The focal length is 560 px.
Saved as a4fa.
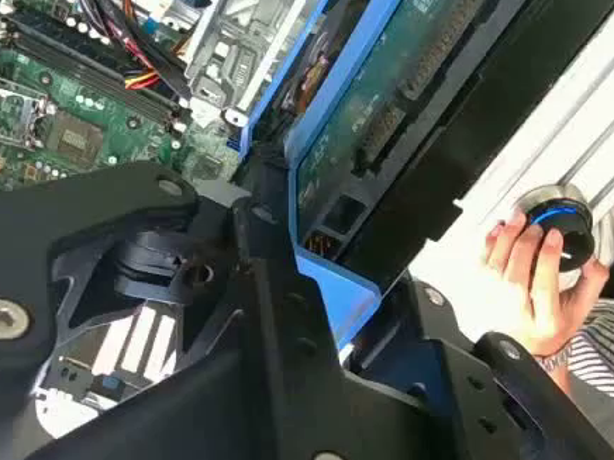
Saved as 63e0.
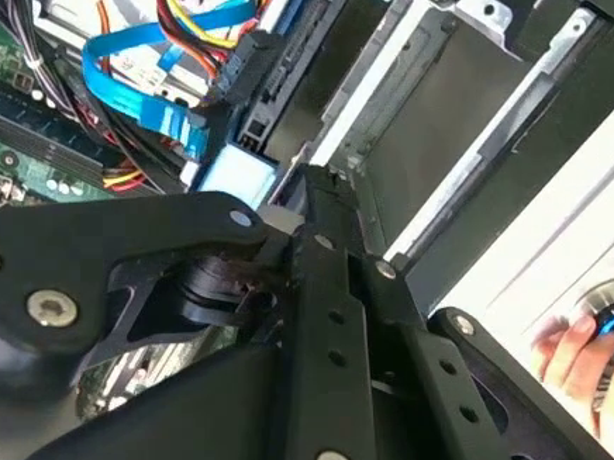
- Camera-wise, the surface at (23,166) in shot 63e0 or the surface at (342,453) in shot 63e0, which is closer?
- The surface at (342,453) in shot 63e0
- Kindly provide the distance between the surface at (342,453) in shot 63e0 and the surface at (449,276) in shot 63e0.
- 5.7 inches
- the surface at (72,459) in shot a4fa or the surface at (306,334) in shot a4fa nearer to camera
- The surface at (72,459) in shot a4fa
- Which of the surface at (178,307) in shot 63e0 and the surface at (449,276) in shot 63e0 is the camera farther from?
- The surface at (449,276) in shot 63e0
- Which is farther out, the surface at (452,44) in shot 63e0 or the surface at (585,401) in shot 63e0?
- The surface at (585,401) in shot 63e0
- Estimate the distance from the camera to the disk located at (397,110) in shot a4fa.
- 4.2 inches
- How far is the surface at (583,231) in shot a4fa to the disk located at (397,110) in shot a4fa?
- 17.0 inches
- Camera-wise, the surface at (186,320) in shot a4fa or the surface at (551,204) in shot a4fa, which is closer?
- The surface at (186,320) in shot a4fa
